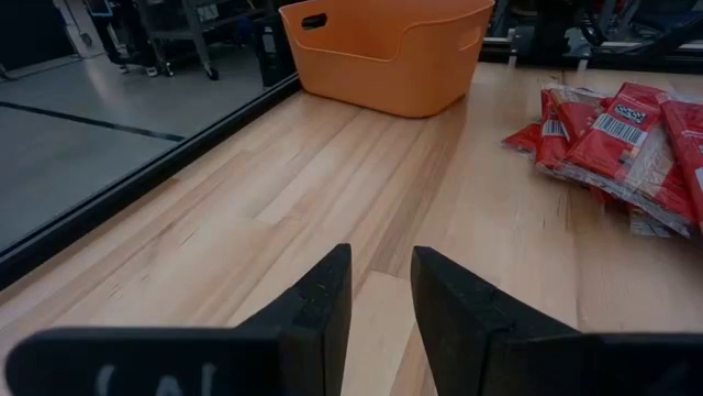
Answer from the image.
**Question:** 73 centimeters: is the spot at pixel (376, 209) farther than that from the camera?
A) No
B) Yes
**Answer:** A

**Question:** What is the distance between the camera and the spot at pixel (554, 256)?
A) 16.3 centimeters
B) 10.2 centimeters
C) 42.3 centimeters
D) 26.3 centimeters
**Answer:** D

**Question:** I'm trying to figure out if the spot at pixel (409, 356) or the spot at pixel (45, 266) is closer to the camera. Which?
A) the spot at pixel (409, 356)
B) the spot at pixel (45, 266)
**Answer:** A

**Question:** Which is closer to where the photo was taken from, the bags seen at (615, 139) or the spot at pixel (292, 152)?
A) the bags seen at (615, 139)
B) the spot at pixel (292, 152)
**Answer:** A

